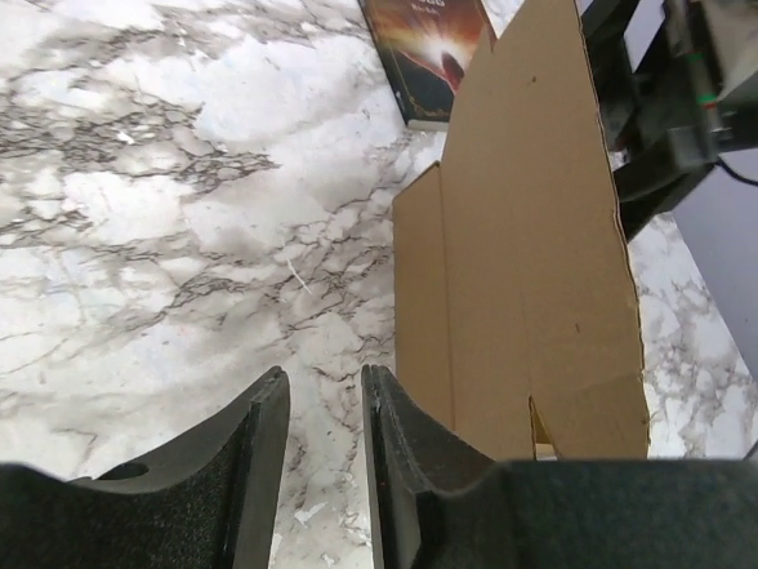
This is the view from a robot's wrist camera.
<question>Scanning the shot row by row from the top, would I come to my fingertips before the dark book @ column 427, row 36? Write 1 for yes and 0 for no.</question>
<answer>0.</answer>
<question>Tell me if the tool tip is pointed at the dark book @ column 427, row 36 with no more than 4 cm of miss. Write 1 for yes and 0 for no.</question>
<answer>0</answer>
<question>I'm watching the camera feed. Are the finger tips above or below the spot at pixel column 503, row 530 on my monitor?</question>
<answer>The finger tips appear above the spot at pixel column 503, row 530 in the image.</answer>
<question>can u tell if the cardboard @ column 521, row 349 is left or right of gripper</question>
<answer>I'd say right.</answer>
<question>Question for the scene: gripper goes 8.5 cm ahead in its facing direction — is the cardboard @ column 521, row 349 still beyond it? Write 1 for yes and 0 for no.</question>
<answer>0</answer>
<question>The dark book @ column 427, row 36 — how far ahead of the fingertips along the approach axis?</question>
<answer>39.5 cm from the fingertips.</answer>
